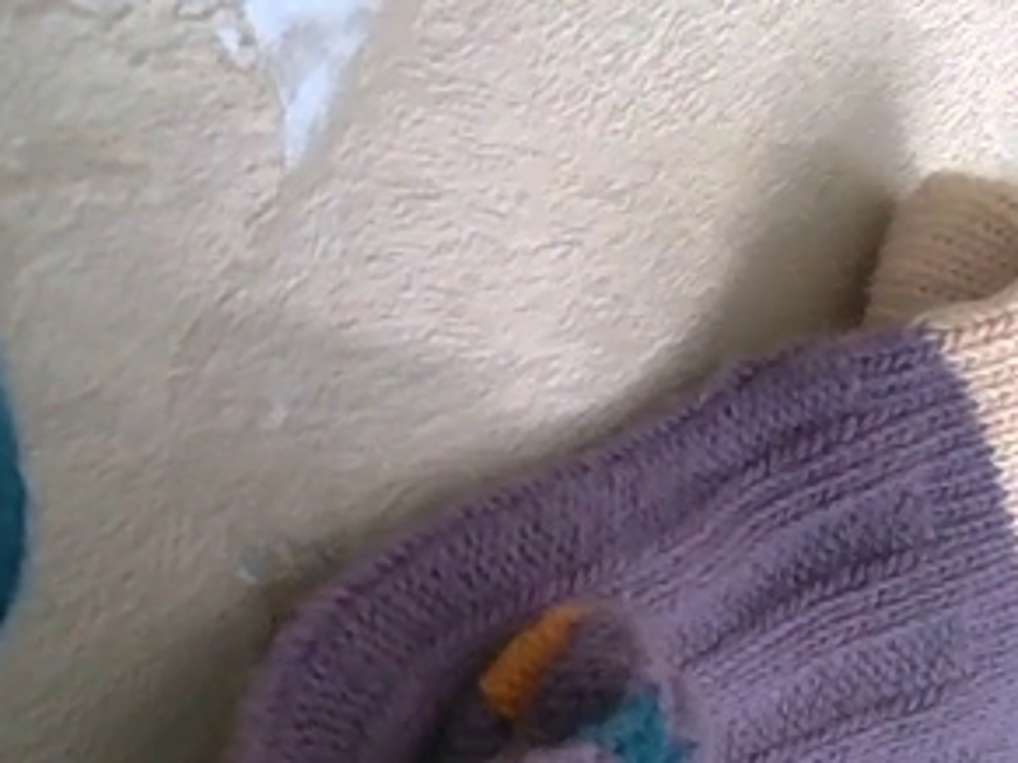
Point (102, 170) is 0 inches above the tabletop.
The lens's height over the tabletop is 3 inches.
